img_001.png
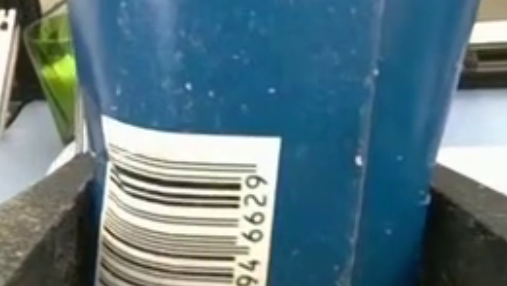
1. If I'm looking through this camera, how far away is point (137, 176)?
about 8.0 centimetres
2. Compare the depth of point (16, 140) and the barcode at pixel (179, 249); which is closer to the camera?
the barcode at pixel (179, 249)
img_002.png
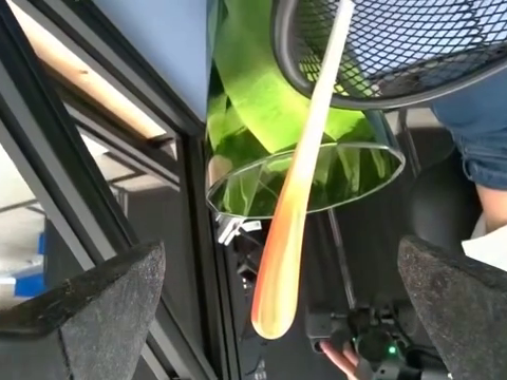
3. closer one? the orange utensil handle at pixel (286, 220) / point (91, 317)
point (91, 317)
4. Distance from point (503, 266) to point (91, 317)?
about 57.4 centimetres
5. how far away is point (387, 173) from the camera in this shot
about 16.1 centimetres
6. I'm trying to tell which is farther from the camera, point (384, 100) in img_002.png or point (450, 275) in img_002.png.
point (384, 100) in img_002.png
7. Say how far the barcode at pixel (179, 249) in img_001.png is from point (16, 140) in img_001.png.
about 56.2 centimetres
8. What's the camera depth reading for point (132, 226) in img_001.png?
about 8.1 centimetres
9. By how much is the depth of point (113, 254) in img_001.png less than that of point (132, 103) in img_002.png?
15.4 centimetres
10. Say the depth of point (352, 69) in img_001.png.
about 7.6 centimetres
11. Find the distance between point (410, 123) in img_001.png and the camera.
about 8.1 centimetres
